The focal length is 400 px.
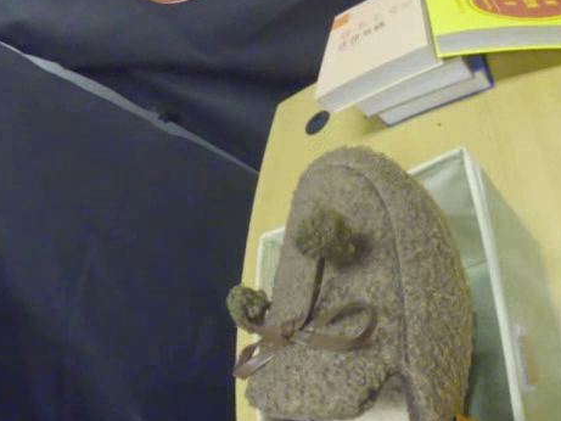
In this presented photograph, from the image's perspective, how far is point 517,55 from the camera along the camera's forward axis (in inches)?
17.59

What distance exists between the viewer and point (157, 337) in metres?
0.946

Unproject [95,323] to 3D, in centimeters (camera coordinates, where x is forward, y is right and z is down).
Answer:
(86.7, -47.6, 26.9)

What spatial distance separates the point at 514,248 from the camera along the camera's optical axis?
0.218m

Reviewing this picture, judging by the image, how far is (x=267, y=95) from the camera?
92.2 centimetres

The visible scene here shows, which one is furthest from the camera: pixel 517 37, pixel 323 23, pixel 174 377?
pixel 174 377

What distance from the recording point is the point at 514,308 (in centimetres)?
17.3

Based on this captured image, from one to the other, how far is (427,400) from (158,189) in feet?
3.281

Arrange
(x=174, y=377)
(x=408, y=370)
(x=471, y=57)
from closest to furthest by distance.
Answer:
1. (x=408, y=370)
2. (x=471, y=57)
3. (x=174, y=377)

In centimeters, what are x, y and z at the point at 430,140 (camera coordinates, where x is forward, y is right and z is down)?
(48.4, 18.5, -10.8)

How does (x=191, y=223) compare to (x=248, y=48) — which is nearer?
(x=248, y=48)

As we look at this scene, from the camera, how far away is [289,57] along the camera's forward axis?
80.6 centimetres

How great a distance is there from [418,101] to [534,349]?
0.406 m

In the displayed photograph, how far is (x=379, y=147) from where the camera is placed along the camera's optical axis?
550mm

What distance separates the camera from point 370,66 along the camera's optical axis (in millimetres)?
447

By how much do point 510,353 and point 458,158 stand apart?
0.135 metres

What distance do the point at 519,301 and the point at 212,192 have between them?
0.993 meters

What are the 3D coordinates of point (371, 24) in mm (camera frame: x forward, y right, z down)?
(513, 100, -310)

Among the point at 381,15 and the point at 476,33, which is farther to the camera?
the point at 381,15

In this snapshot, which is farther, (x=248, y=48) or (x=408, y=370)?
(x=248, y=48)

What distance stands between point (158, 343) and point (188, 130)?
2.076 ft

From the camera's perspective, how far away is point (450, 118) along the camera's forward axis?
476mm

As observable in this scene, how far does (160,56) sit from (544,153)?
2.681 ft
